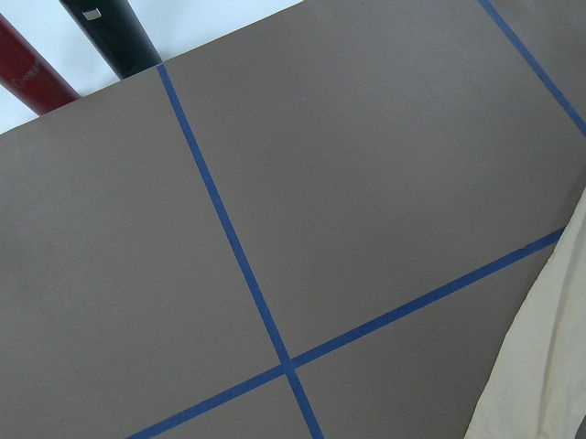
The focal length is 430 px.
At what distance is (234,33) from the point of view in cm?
54.3

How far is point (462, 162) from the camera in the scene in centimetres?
46.9

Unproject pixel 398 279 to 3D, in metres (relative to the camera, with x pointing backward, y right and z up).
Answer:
(-0.438, 0.108, -0.059)

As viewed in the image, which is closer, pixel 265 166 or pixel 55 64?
pixel 265 166

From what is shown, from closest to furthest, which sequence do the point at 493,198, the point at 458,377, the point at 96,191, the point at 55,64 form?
the point at 458,377 < the point at 493,198 < the point at 96,191 < the point at 55,64

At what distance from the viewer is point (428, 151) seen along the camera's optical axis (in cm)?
47.7

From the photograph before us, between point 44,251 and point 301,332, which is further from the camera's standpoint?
point 44,251

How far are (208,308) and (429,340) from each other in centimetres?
22.6

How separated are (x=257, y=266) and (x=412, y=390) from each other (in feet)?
0.640

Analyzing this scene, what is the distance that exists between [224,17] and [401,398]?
582 millimetres

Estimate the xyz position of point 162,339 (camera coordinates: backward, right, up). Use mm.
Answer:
(-440, -135, -122)

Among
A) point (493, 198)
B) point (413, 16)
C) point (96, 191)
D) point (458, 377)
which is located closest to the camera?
point (458, 377)

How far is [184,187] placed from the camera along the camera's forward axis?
48.9 cm

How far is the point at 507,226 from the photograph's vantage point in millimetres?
444

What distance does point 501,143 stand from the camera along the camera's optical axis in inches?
18.58

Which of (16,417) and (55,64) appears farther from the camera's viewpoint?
(55,64)

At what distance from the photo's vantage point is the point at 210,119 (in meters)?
0.512

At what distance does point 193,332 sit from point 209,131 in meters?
0.233

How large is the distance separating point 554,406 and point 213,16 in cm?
66.4

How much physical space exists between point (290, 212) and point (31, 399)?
329 millimetres

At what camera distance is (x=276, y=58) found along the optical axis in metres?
0.529

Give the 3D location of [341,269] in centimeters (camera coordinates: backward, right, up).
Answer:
(-44.6, 5.1, -5.0)

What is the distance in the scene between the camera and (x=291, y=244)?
1.504ft
